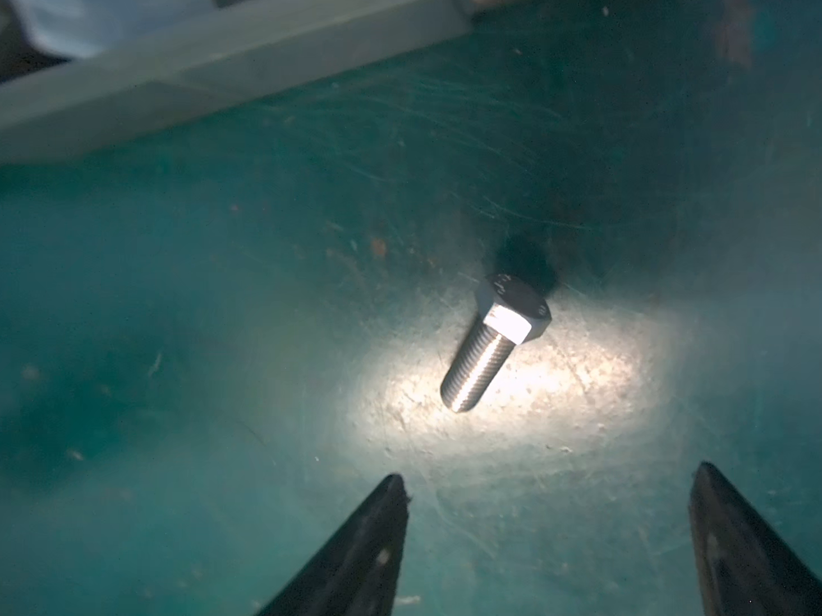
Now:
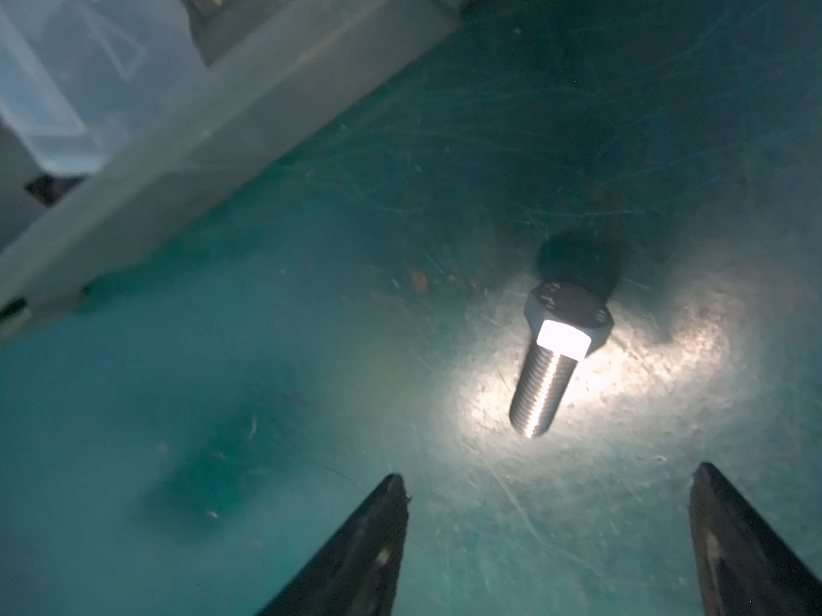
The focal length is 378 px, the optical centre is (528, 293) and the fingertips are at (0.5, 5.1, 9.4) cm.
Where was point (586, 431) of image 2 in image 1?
[506, 417]
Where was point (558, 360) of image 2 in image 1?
[498, 342]
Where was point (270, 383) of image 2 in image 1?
[187, 319]
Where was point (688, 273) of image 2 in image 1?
[619, 291]
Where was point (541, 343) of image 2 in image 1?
[487, 323]
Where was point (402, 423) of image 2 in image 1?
[328, 384]
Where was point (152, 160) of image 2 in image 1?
[148, 64]
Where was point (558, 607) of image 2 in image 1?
[446, 586]
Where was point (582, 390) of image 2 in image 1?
[510, 378]
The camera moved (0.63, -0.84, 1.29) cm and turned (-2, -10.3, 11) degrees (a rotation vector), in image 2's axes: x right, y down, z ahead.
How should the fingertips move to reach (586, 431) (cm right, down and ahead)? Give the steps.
In image 1: (506, 417)
Lens distortion: small
Without the rotation = (506, 417) rotated by (2, 10.3, -11) degrees = (597, 399)
Parallax in y = 399 - 431 = -32 px
Pixels from centre = 399 - 293 = 106 px
Depth = (focal length × move down - pixels from centre × move ahead) / parallax = (378 × (-0.84) - 106 × 1.29) / (-32) = (-317.52 - 136.74) / (-32) = -454.26 / (-32) = 14.2 cm
Right of the camera ≈ 2.2 cm
Down from the camera ≈ 4.8 cm
From the fingertips = (right, down, depth) - fingertips = (2.2, 4.8, 14.2) - (0.5, 5.1, 9.4) = (1.7, -0.3, 4.8) cm
Between the fingers? no
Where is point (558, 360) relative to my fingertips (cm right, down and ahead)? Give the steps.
In image 1: (498, 342)
Lens distortion: small
Without the rotation = (498, 342) rotated by (2, 10.3, -11) degrees = (574, 327)
Parallax in y = 327 - 360 = -33 px
Pixels from centre = 327 - 293 = 34 px
Depth = (focal length × move down - pixels from centre × move ahead) / parallax = (378 × (-0.84) - 34 × 1.29) / (-33) = (-317.52 - 43.86) / (-33) = -361.38 / (-33) = 11.0 cm
Right of the camera ≈ 0.9 cm
Down from the camera ≈ 1.8 cm
From the fingertips = (right, down, depth) - fingertips = (0.9, 1.8, 11.0) - (0.5, 5.1, 9.4) = (0.4, -3.3, 1.6) cm
Between the fingers? no
